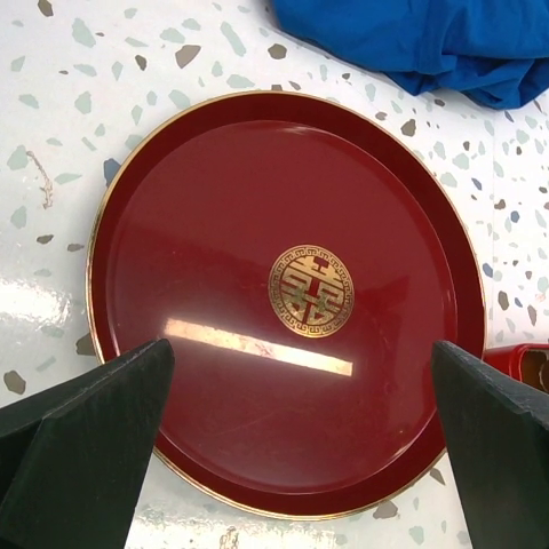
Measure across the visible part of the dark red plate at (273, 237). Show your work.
Physical size ≈ 29.4 cm
Edges: (174, 118), (403, 488)
Size in pixels = √((403 - 174)² + (488 - 118)²) = 435 px
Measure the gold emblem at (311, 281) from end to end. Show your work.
Physical size ≈ 6.9 cm
Edges: (311, 246), (311, 336)
Size in pixels = 336 - 246 = 90 px
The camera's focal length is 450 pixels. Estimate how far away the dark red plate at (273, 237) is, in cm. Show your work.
Distance = focal length · physical size / size in pixels = 450 · 29.4 / 435 = 30.4 cm
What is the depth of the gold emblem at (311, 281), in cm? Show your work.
Distance = focal length · physical size / size in pixels = 450 · 6.9 / 90 = 34.5 cm
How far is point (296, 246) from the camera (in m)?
0.337
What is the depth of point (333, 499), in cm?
29.3
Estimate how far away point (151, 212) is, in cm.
29.4
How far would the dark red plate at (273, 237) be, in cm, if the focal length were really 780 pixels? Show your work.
Distance = focal length · physical size / size in pixels = 780 · 29.4 / 435 = 52.7 cm
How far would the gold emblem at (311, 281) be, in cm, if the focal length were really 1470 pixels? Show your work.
Distance = focal length · physical size / size in pixels = 1470 · 6.9 / 90 = 112.7 cm
